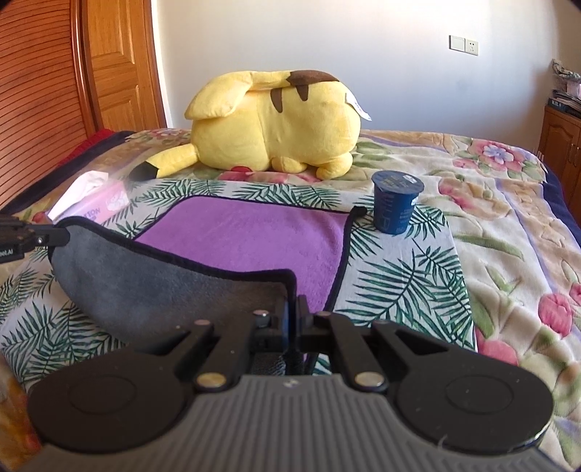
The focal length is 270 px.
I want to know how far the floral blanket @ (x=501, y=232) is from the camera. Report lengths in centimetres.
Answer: About 34.6cm from the camera.
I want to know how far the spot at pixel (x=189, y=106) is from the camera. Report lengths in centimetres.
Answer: About 48.9cm from the camera.
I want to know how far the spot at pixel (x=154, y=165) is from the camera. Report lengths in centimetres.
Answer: About 51.3cm from the camera.
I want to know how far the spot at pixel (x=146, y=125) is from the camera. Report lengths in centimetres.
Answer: About 150.3cm from the camera.
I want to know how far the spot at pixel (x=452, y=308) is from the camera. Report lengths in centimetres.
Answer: About 22.9cm from the camera.
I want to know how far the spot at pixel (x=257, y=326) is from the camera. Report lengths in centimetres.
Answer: About 9.2cm from the camera.
